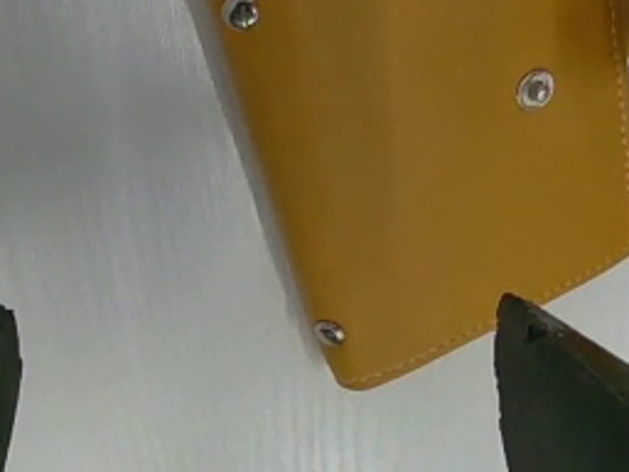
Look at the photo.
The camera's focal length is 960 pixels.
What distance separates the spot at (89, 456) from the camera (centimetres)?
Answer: Approximately 20.4 cm.
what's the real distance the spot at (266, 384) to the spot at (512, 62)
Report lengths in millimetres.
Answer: Approximately 87 mm.
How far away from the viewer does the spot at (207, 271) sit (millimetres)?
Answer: Approximately 198 mm.
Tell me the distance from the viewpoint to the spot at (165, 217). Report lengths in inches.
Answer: Approximately 7.4 in.
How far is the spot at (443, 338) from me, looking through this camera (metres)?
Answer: Approximately 0.214 m.
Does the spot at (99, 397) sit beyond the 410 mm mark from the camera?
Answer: No.
